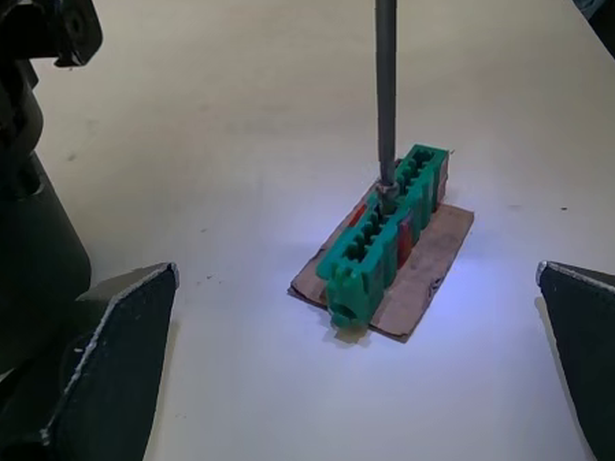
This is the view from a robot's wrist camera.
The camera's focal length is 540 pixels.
Query: please estimate depth for the small green-and-brown block at (x=384, y=233)
(in cm) No need to be exact.
Result: 11 cm.
Query: please estimate depth for the surface at (x=566, y=56)
(in cm) No need to be exact.
Result: 19 cm.
Query: please estimate depth for the surface at (x=310, y=174)
(in cm) No need to be exact.
Result: 15 cm.
Query: please estimate depth for the surface at (x=217, y=235)
(in cm) No need to be exact.
Result: 13 cm.
Query: please estimate depth for the surface at (x=426, y=201)
(in cm) No need to be exact.
Result: 12 cm.
Query: please estimate depth for the surface at (x=117, y=257)
(in cm) No need to be exact.
Result: 13 cm.
Query: What's the straight distance from the surface at (x=484, y=201) over to the small green-and-brown block at (x=384, y=233)? (in cm) No need to be exact.
Result: 4 cm.
